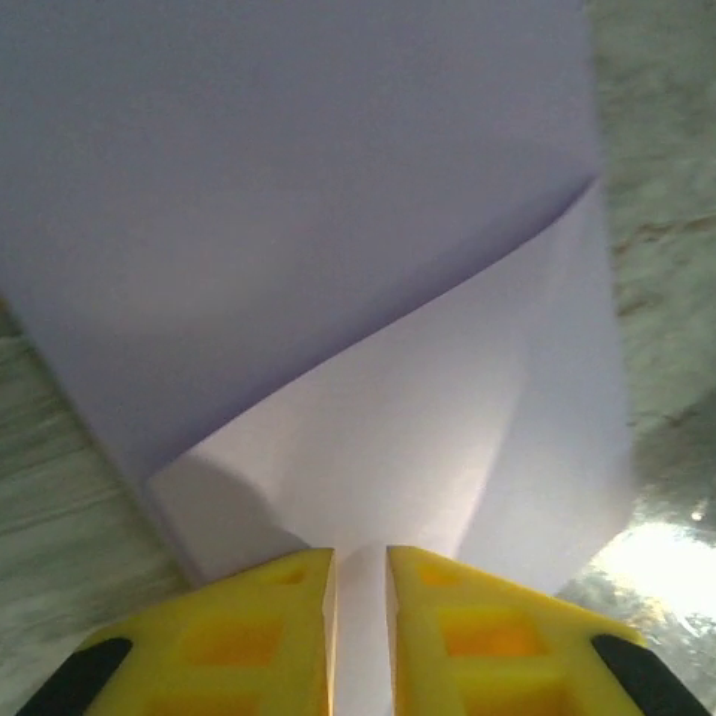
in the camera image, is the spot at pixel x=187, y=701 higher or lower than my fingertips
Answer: Lower.
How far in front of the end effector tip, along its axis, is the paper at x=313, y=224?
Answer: About 1.4 cm.
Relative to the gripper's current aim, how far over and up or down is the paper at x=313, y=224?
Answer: 0.7 cm left / 5.3 cm up.
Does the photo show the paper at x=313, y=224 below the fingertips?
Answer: No.
